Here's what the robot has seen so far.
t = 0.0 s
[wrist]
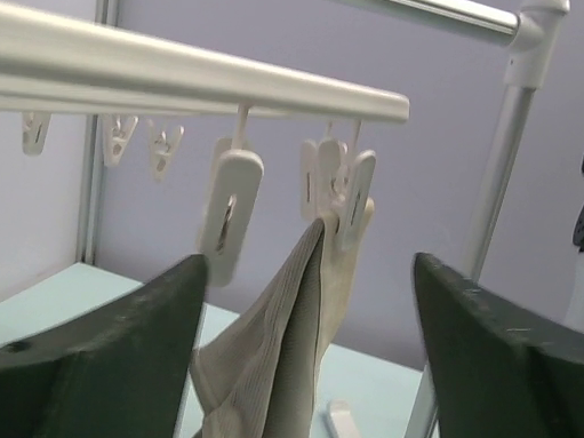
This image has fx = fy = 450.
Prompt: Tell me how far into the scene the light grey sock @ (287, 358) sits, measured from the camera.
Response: 190 mm

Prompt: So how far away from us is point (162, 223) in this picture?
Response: 867 mm

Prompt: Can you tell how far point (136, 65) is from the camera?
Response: 104 mm

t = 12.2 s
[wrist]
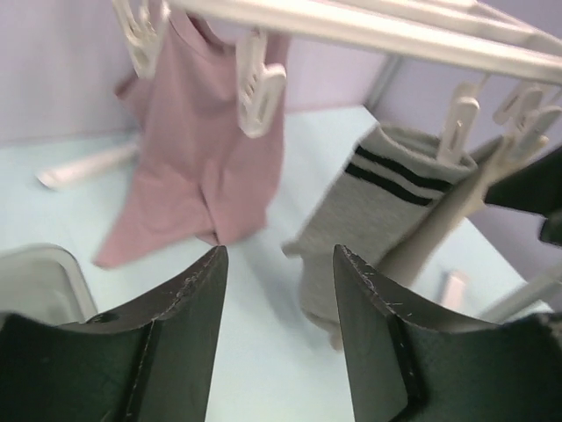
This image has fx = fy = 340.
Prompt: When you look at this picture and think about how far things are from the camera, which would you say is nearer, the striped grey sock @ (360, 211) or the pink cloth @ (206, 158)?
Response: the striped grey sock

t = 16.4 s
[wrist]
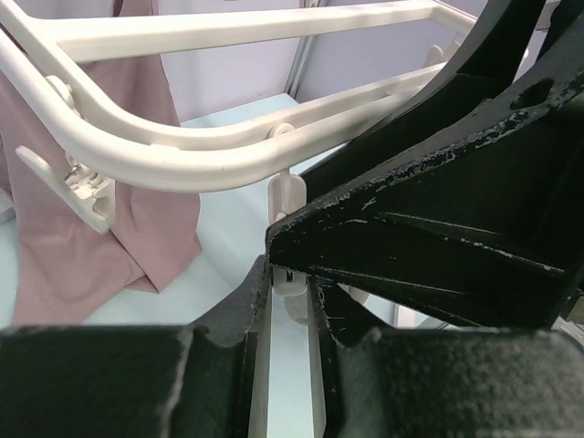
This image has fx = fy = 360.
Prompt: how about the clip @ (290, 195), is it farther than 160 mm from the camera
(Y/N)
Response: N

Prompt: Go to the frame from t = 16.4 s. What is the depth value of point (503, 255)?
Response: 98 mm

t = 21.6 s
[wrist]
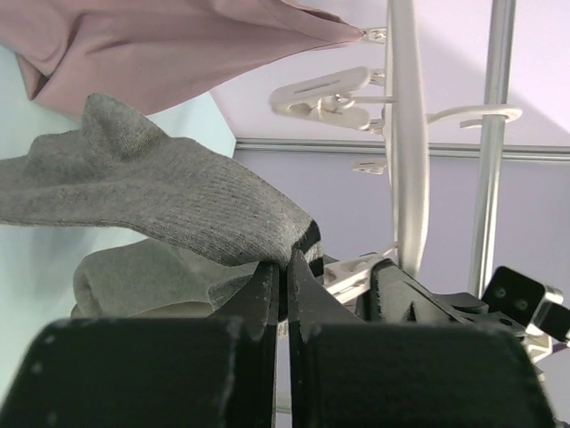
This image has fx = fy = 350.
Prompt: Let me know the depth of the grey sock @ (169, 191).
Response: 146 mm

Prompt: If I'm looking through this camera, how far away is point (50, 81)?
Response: 386 mm

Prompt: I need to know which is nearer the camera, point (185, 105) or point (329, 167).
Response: point (185, 105)

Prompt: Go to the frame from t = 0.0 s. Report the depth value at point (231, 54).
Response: 747 mm

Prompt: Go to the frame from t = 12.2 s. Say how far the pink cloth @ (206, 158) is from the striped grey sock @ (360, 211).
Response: 338 mm

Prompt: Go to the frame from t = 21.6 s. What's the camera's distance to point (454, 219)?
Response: 841 mm

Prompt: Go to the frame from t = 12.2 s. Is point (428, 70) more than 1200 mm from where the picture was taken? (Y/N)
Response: N

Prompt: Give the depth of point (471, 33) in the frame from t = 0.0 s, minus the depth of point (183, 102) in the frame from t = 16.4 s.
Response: -436 mm

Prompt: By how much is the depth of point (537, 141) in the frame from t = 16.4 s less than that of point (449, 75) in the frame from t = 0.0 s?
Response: 591 mm

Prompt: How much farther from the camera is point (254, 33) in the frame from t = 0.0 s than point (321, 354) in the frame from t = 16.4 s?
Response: 665 mm

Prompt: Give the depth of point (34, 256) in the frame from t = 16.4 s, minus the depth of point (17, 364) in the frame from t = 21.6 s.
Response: 66 mm

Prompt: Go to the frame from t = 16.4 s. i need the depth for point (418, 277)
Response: 109 mm

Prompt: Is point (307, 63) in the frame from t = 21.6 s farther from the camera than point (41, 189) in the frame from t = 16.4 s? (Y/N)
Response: Y

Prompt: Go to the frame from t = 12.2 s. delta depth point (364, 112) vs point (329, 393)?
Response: 497 mm

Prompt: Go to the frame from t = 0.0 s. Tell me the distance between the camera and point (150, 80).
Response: 108 mm

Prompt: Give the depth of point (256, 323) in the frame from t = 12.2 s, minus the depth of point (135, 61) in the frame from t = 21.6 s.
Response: 76 mm

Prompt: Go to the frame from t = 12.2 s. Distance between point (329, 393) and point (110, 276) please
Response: 344 mm

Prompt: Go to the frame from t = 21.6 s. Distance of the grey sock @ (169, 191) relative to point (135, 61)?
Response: 349 mm

